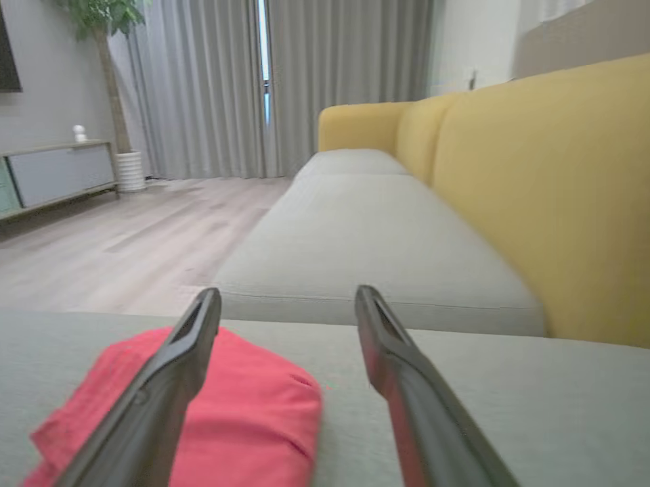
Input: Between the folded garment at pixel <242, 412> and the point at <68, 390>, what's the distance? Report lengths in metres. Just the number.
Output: 0.19
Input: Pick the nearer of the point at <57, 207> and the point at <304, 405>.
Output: point at <304, 405>
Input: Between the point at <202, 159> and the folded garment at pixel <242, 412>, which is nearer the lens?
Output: folded garment at pixel <242, 412>
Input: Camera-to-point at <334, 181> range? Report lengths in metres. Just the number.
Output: 1.31
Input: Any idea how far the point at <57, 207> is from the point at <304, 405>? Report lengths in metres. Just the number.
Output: 3.24
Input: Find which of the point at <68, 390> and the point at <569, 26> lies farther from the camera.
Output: point at <569, 26>
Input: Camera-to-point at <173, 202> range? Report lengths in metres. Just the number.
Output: 2.62
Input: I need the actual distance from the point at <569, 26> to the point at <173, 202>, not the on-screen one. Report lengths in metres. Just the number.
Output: 2.49
